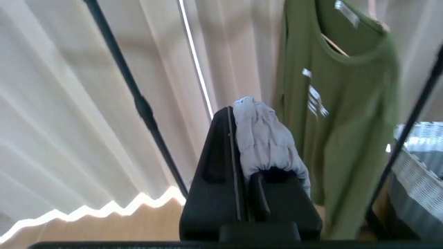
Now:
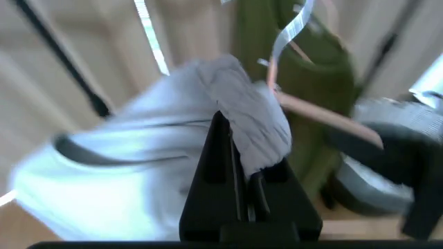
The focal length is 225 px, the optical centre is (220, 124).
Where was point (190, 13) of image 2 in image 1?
[232, 34]
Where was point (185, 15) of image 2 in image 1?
[227, 36]
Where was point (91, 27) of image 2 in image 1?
[143, 48]
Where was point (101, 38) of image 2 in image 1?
[150, 58]
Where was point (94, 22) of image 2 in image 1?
[146, 43]
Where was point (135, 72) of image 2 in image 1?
[178, 92]
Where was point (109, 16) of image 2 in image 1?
[160, 38]
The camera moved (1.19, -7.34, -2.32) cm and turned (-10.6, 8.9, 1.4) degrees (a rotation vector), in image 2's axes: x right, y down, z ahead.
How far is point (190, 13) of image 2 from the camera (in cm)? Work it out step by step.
Match in image 1: (232, 34)
Lens distortion: small
Corrected for the turn = (232, 34) rotated by (10.6, -8.9, -1.4) degrees = (193, -19)
Parallax in y = -19 - 13 = -32 px
Pixels from centre = -19 - 124 = -143 px
Depth = (focal length * move down - pixels from centre * move ahead) / parallax = (225 * (-7.34) - (-143) * (-2.32)) / (-32) = (-1651.5 - 331.76) / (-32) = -1983.26 / (-32) = 62.0 cm
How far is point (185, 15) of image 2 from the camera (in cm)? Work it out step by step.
Match in image 1: (227, 36)
Lens distortion: small
Corrected for the turn = (227, 36) rotated by (10.6, -8.9, -1.4) degrees = (188, -17)
Parallax in y = -17 - 15 = -32 px
Pixels from centre = -17 - 124 = -141 px
Depth = (focal length * move down - pixels from centre * move ahead) / parallax = (225 * (-7.34) - (-141) * (-2.32)) / (-32) = (-1651.5 - 327.12) / (-32) = -1978.62 / (-32) = 61.8 cm
